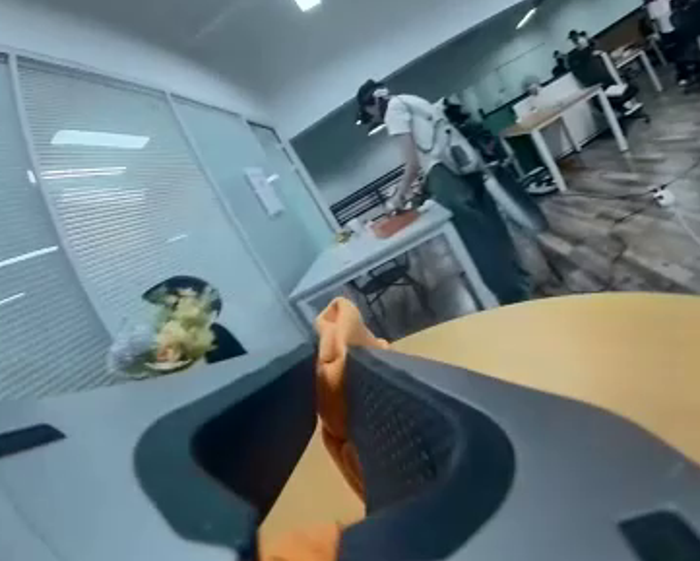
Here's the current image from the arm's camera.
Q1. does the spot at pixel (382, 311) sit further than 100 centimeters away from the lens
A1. Yep

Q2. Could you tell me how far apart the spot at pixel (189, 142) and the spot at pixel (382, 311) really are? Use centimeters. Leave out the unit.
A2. 206.7

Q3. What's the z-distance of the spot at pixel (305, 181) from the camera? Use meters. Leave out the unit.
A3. 3.508

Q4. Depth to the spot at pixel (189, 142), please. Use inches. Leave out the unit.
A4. 64.0

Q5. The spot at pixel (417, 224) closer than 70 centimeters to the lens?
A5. Nope

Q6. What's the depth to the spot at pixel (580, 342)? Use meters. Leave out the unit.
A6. 0.372

